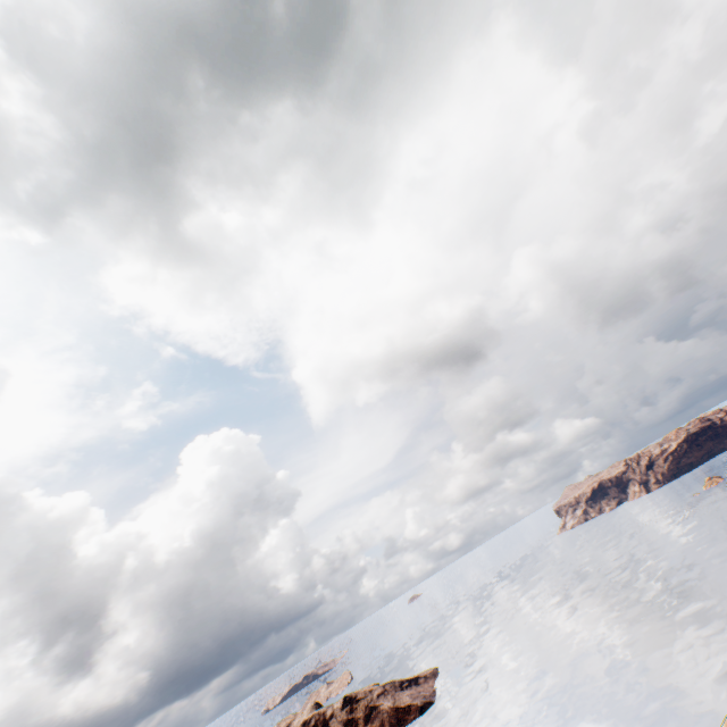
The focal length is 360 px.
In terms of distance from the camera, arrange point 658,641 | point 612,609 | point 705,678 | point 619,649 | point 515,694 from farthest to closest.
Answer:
point 612,609
point 515,694
point 619,649
point 658,641
point 705,678

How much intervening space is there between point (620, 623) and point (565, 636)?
43.5 ft

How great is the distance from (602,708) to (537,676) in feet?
69.3

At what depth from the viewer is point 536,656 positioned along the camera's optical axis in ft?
246

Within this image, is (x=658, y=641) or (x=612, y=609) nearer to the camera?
(x=658, y=641)

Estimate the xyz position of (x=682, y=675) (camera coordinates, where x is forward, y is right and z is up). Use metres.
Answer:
(46.28, 40.57, -39.70)

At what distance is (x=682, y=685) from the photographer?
147 ft

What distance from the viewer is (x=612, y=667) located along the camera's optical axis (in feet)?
185

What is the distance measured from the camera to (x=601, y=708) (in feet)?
162

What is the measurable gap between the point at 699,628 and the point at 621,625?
657 inches

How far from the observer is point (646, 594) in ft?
236

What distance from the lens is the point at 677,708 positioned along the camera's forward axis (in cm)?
4191

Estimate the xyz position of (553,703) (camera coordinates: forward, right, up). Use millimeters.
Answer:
(56500, 29574, -52880)

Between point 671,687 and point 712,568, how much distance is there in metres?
33.3

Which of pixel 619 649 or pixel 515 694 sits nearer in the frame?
pixel 619 649

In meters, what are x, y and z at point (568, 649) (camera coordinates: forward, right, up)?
(69.94, 39.45, -54.97)

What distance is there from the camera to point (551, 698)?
5825 cm

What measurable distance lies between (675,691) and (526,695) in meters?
27.5

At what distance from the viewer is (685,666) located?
4741 cm

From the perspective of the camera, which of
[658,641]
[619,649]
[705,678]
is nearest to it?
[705,678]

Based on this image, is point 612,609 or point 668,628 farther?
point 612,609

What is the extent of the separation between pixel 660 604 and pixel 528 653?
29114 millimetres

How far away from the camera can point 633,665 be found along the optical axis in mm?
53875
